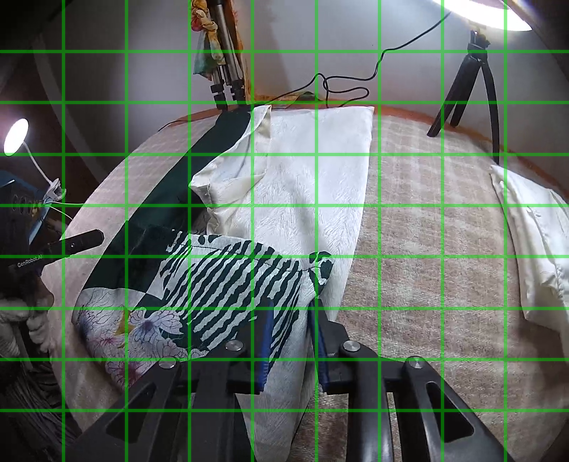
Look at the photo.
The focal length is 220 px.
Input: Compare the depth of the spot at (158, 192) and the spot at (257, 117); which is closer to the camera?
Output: spot at (158, 192)
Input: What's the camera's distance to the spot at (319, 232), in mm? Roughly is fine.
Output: 164
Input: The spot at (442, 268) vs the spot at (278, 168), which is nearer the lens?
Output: spot at (442, 268)
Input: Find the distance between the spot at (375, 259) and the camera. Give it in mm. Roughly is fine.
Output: 152
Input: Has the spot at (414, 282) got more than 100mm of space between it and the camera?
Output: yes
